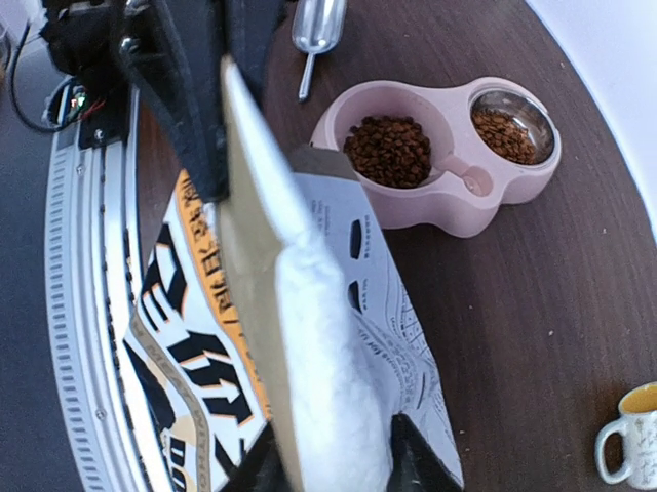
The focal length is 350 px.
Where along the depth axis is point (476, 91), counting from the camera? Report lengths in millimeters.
363 millimeters.
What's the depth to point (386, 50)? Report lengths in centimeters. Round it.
42 centimeters.
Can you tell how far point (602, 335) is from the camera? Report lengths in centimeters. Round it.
34 centimeters.
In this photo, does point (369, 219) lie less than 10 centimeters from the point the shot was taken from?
No.
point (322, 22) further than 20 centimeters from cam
Yes.
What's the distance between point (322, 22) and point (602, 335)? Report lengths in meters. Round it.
0.52 meters.
